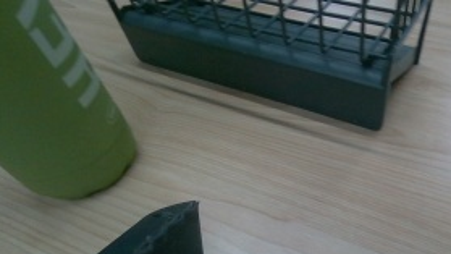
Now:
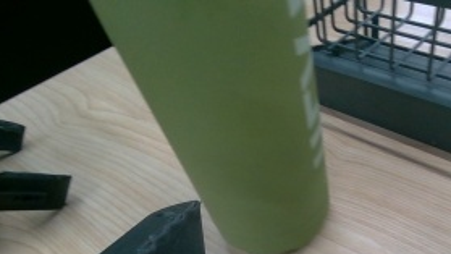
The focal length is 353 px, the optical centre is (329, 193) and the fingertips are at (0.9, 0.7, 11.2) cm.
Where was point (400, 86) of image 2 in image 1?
[202, 37]
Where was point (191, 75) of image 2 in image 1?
out of view
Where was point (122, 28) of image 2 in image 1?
out of view
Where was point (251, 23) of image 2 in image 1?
out of view
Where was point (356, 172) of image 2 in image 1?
[171, 120]
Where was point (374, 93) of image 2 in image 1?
[183, 46]
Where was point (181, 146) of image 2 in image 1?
out of view
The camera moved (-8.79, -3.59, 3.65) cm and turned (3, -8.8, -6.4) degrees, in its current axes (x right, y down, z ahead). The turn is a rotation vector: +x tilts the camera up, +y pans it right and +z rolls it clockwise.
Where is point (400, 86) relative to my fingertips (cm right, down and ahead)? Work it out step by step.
In image 1: (202, 37)
Lens distortion: small
With the camera's turn undone = (202, 37) rotated by (-3, 8.8, 6.4) degrees = (278, 55)
Disparity in x = 278 - 400 = -122 px
Pixels from centre = 278 - 329 = -51 px
Depth = (focal length * move right - pixels from centre * move ahead) / disparity = (353 * (-8.79) - (-51) * 3.65) / (-122) = (-3102.87 - (-186.15)) / (-122) = -2916.72 / (-122) = 23.9 cm
Right of the camera = (x - centre x) * depth / focal length = (400 - 329) * 23.9 / 353 = 4.8 cm
Down from the camera = (y - centre y) * depth / focal length = (86 - 193) * 23.9 / 353 = -7.2 cm
From the fingertips = (right, down, depth) - fingertips = (4.8, -7.2, 23.9) - (0.9, 0.7, 11.2) = (3.9, -7.9, 12.7) cm
Between the fingers? no
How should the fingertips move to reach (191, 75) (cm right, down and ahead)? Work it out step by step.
In image 1: out of view, so can't triangulate
Depth by eye: about 11.2 cm
Right of the camera = (x - centre x) * depth / focal length = (191 - 329) * 11.2 / 353 = -4.4 cm
Down from the camera = (y - centre y) * depth / focal length = (75 - 193) * 11.2 / 353 = -3.7 cm
From the fingertips = (right, down, depth) - fingertips = (-4.4, -3.7, 11.2) - (0.9, 0.7, 11.2) = (-5.3, -4.4, 0.0) cm
Between the fingers? no
